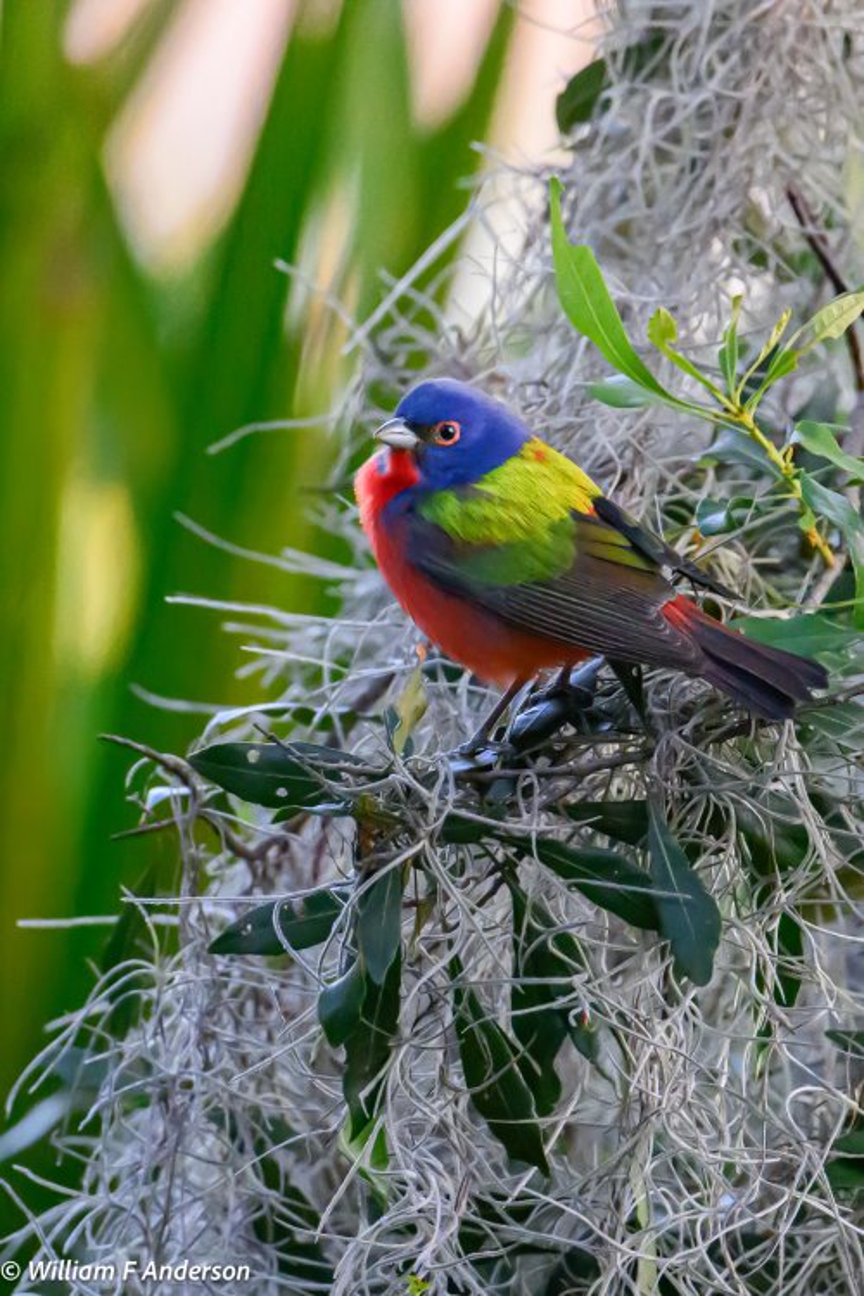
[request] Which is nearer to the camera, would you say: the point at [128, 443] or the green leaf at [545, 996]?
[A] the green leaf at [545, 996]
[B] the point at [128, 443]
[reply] A
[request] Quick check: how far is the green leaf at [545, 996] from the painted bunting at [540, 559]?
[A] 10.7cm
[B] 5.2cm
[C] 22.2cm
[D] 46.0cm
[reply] A
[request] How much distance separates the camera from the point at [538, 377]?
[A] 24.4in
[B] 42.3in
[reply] A
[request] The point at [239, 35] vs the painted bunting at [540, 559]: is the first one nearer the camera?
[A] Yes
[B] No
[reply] B
